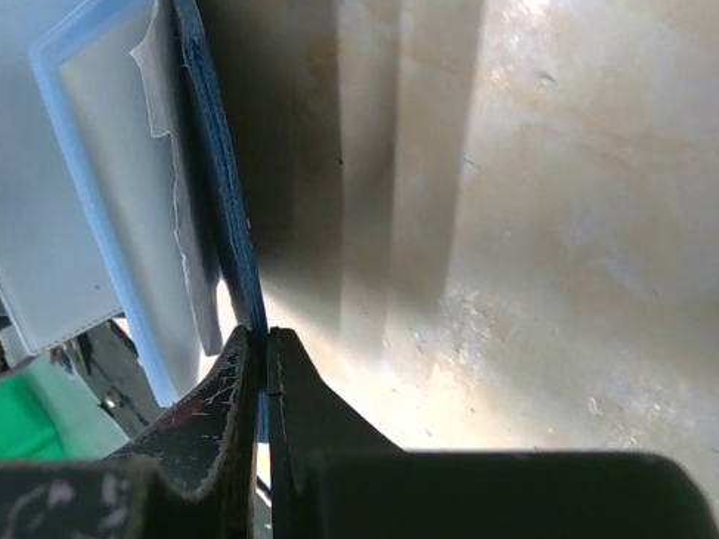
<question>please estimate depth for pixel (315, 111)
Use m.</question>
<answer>around 0.144 metres</answer>
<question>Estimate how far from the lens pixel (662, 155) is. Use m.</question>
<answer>around 0.095 metres</answer>
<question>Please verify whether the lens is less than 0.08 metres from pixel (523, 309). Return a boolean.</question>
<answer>false</answer>
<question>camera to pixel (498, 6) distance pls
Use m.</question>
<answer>around 0.101 metres</answer>
